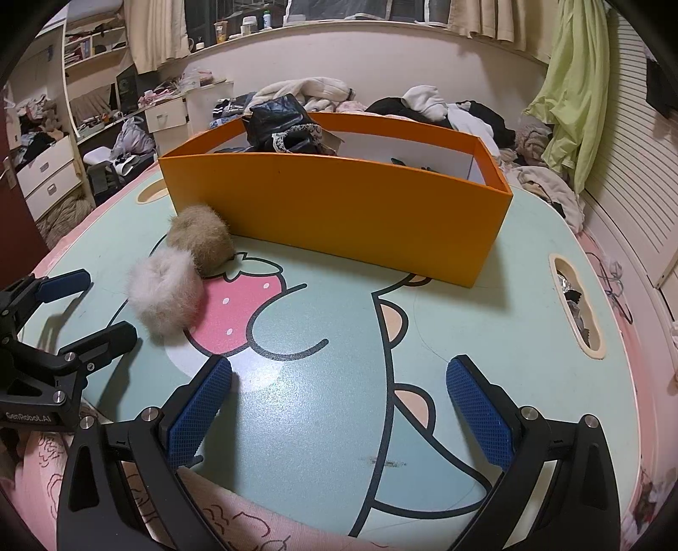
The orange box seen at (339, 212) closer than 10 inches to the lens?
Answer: Yes.
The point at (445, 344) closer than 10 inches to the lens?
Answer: Yes.
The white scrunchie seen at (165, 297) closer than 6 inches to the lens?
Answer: Yes.
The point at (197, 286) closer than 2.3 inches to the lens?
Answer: No.
